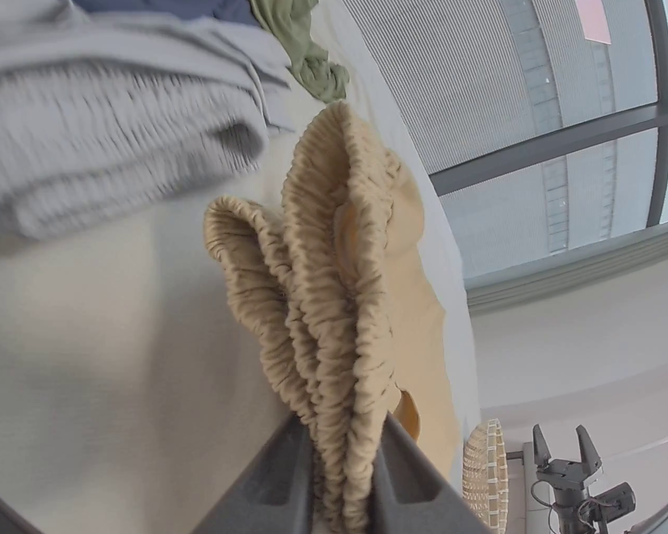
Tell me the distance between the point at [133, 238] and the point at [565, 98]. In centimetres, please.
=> 184cm
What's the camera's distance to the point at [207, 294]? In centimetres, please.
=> 11cm
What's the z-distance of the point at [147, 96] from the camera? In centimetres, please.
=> 8cm
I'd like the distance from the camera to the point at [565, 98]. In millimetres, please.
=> 1014mm
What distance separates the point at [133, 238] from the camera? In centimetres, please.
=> 9cm
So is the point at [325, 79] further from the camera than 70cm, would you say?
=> no
